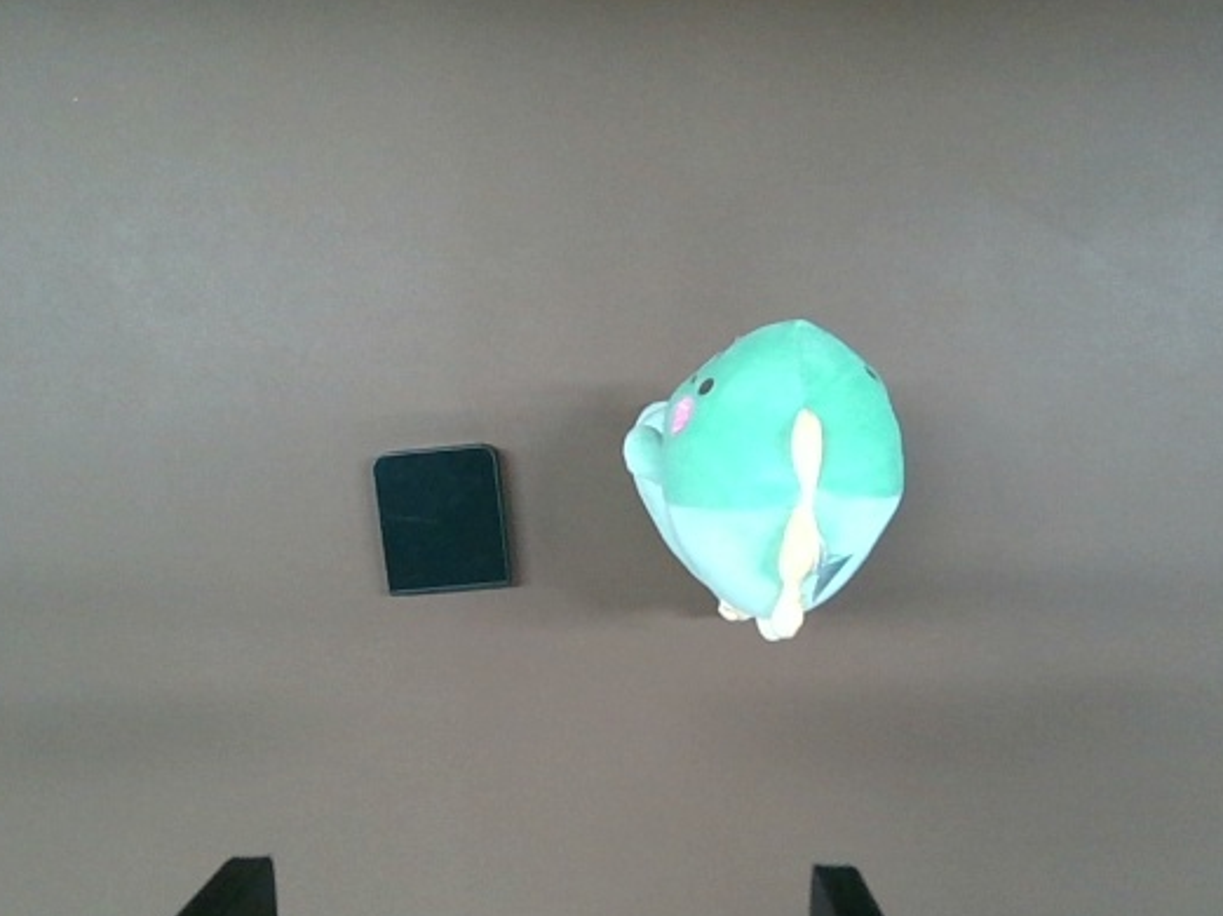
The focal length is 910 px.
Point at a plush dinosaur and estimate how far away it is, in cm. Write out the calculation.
Location: (780, 473)
Edge pixels: (700, 369), (858, 570)
Size in the image = √((858 - 700)² + (570 - 369)²) = 256 px
Actual size ≈ 10.6 cm
Distance from the camera = focal length × actual size / size in the image = 910 × 10.6 / 256 = 37.7 cm
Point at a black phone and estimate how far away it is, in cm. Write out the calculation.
Location: (440, 517)
Edge pixels: (434, 449), (452, 591)
Size in the image = √((452 - 434)² + (591 - 449)²) = 143 px
Actual size ≈ 8.5 cm
Distance from the camera = focal length × actual size / size in the image = 910 × 8.5 / 143 = 54.1 cm
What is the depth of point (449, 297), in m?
0.52
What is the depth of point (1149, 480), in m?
0.54
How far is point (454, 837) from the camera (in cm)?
57.7
